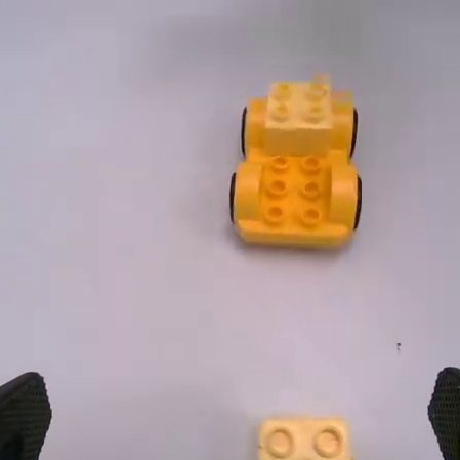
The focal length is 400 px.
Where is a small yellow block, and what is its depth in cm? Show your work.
Pixel: (304, 452)
Opposite edges: (258, 454), (350, 454)
Apparent span = 350 - 258 = 92 px
Actual span ≈ 3.1 cm
Distance = focal length * actual span / apparent span = 400 * 3.1 / 92 = 13.5 cm
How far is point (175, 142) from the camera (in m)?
0.245
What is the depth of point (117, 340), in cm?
18.1
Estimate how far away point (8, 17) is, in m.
0.345
